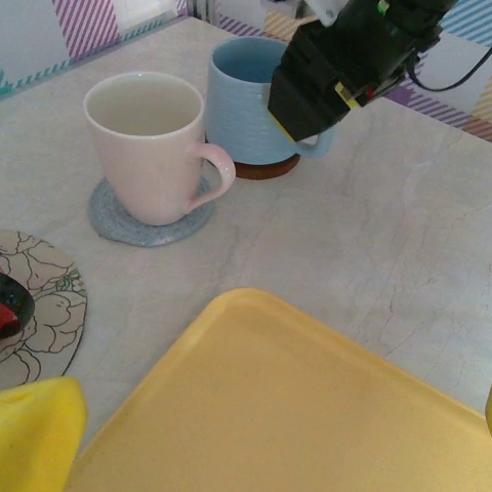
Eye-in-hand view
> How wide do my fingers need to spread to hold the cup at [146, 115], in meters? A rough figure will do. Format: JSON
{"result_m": 0.08}
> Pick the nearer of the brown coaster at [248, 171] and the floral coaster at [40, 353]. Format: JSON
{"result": "floral coaster"}
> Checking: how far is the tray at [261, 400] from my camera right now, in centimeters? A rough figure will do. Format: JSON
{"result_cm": 27}
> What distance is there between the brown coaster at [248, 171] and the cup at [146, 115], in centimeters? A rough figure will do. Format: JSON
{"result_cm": 12}
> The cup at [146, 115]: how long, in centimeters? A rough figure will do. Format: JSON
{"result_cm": 11}
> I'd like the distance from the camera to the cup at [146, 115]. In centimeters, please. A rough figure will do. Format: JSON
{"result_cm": 32}
